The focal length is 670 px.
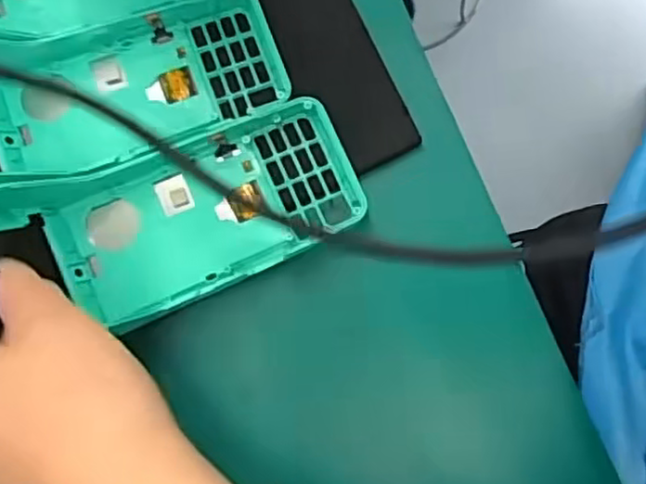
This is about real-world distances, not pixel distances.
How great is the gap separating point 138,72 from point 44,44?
4.7cm

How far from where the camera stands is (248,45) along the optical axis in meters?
0.383

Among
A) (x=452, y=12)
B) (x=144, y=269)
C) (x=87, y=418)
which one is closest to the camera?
(x=87, y=418)

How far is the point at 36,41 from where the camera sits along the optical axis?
362 mm

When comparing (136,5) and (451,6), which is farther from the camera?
(451,6)

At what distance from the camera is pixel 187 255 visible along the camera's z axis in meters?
0.361

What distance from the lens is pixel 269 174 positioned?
0.367 meters

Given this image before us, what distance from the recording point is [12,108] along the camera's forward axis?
38.2 cm

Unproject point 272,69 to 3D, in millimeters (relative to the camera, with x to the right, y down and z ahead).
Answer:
(-27, -96, 375)

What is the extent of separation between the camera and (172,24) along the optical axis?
381 mm

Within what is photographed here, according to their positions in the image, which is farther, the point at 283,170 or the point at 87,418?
the point at 283,170

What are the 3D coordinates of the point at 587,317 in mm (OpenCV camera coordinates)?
(147, 42, 360)

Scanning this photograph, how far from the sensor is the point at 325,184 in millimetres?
366

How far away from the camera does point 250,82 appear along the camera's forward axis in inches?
15.06

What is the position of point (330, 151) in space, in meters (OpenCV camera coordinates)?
(0.005, -0.049, 0.363)

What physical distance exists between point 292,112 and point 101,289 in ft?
0.438

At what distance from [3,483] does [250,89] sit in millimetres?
226

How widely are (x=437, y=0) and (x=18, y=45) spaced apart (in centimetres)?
98.9

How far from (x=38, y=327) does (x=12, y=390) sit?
0.022m

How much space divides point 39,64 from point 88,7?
43 mm

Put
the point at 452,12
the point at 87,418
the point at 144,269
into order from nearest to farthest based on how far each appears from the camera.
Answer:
the point at 87,418 → the point at 144,269 → the point at 452,12

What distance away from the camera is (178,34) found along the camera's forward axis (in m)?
0.381
